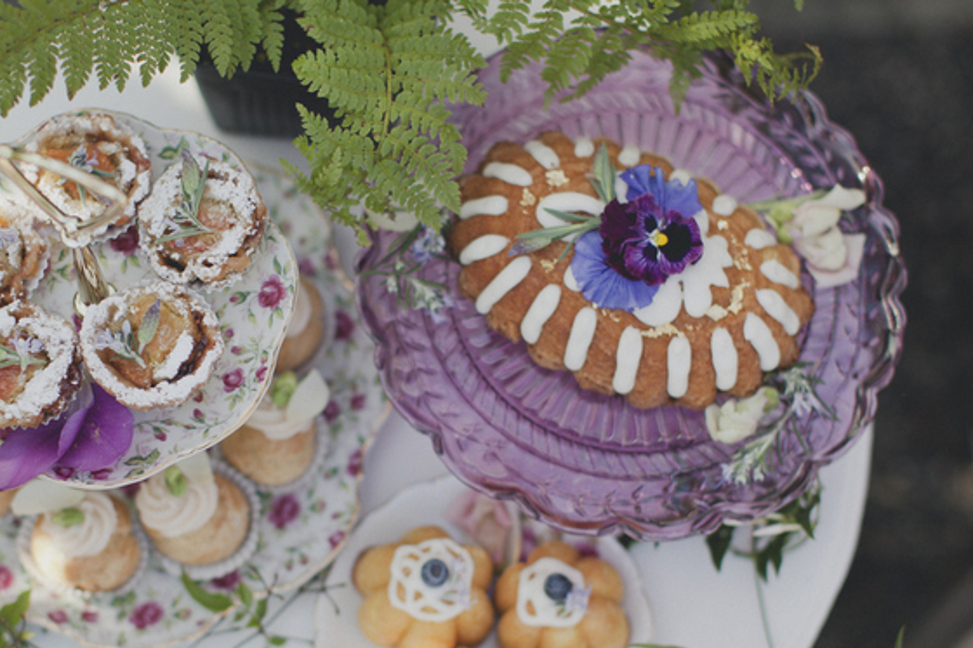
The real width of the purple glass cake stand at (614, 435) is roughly 31.0 cm.
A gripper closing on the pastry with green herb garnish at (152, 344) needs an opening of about 7.2 cm.
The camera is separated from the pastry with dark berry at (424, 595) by 67.9 cm.
